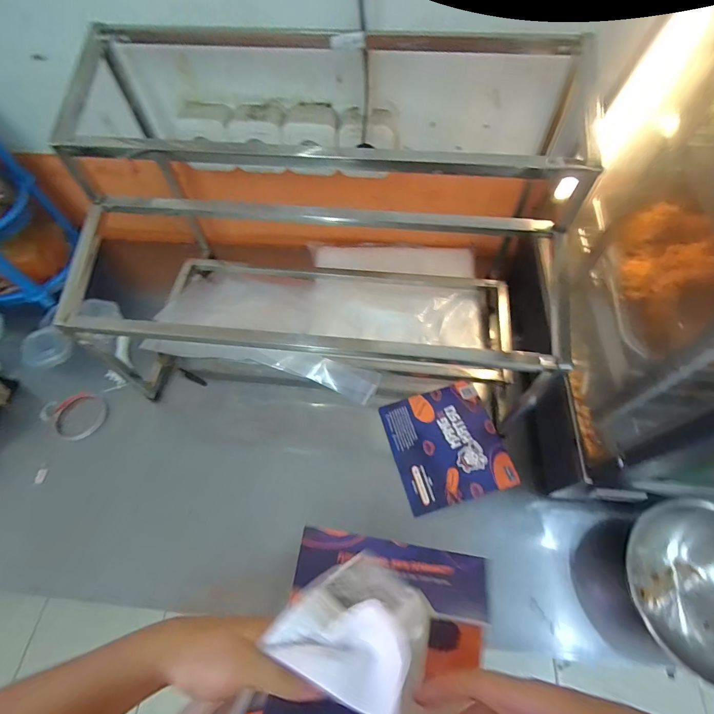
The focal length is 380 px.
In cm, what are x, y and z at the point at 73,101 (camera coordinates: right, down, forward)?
(-32.5, -29.3, 43.6)

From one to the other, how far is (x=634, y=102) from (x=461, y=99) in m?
0.242

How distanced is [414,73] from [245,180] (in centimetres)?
33.2

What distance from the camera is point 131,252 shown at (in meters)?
0.952

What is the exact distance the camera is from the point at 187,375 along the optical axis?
0.658 metres

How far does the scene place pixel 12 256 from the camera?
2.357 ft

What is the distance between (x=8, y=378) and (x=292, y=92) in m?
0.684

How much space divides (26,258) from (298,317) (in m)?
0.551

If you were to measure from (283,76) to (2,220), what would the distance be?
0.530 metres

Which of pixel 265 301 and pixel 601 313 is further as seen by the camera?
pixel 265 301

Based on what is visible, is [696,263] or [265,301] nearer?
[696,263]

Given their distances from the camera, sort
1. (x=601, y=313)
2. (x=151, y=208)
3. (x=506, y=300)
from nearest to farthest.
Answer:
(x=601, y=313)
(x=151, y=208)
(x=506, y=300)

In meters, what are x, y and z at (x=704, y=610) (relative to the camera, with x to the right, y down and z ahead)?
(0.434, 0.317, 0.474)

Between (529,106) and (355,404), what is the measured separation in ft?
1.637

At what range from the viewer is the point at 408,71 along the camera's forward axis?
0.529m

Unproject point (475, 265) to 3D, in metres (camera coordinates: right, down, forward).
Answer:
(0.230, -0.178, 0.739)

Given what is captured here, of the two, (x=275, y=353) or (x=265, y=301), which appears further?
(x=265, y=301)

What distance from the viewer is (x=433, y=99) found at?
551mm

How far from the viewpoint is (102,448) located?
639mm

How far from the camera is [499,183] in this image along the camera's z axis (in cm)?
63.4

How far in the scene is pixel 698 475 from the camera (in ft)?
1.358

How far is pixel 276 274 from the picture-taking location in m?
0.760

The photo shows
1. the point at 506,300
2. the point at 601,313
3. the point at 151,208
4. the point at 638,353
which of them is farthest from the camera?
the point at 506,300
